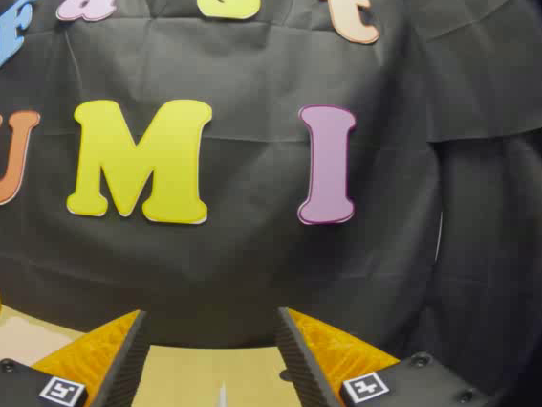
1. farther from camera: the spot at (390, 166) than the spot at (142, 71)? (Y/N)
Y
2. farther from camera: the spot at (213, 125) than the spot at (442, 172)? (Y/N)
N
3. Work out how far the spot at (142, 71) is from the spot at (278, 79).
Best guess: 37.0 centimeters.
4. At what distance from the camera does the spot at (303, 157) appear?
I'd say 81.3 centimeters.
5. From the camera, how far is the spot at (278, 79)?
Its depth is about 80.4 centimeters.
